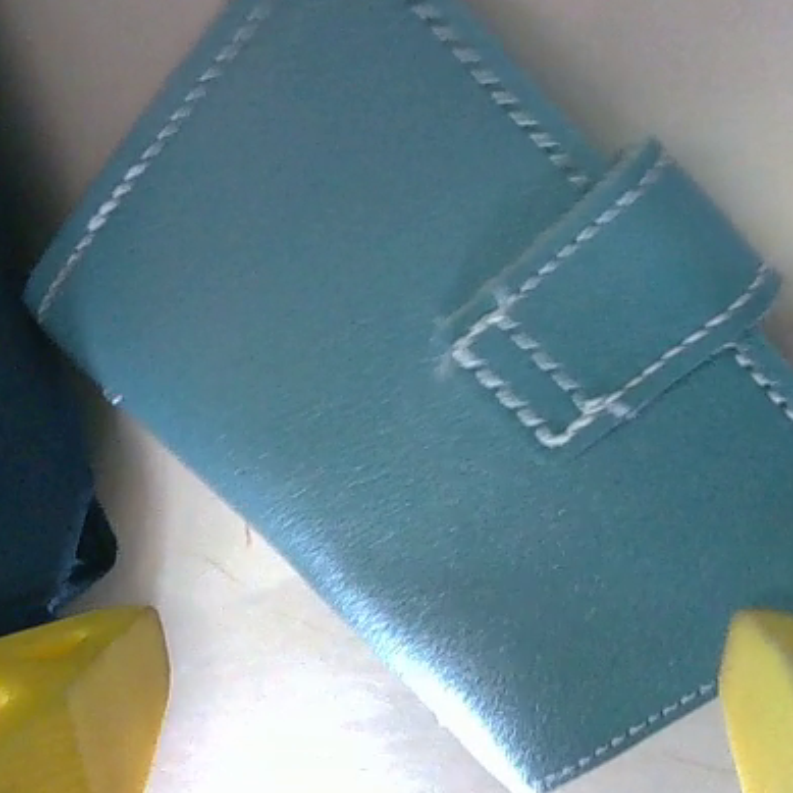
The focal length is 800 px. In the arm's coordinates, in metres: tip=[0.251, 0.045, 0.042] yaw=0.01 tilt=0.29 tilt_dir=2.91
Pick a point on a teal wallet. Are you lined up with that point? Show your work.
Teal wallet: pixel (480, 402)
Spot straight below the gripper: (475, 576)
Offset right in the image ≈ 0.000 m
Offset up in the image ≈ 0.026 m
Image right, in the arm's axes = (cos(yaw), sin(yaw)) = (cos(0.01), sin(0.01)) = (1.000, 0.010)
Image up, in the arm's axes = (-sin(yaw), cos(yaw)) = (-0.010, 1.000)
Move = offset right * image right + offset up * image up = 0.000 * (1.000, 0.010) + 0.026 * (-0.010, 1.000) = (0.000, 0.026) m
Target = tip + move = (0.251, 0.045) + (0.000, 0.026) = (0.251, 0.071) m
Length of the move = sqrt(0.000^2 + 0.026^2) = 0.026 m
Lined up (within 0.02 m)? 0.026 >= 0.02, so no
